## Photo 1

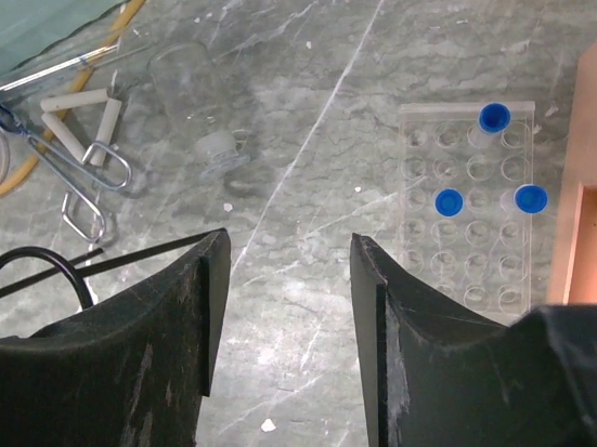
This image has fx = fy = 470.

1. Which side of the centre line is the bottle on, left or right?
Left.
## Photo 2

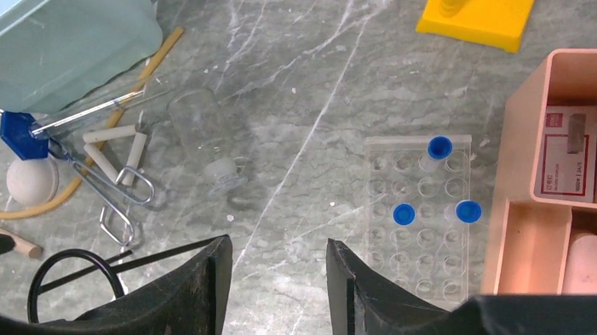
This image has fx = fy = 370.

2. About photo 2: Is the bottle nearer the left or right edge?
Left.
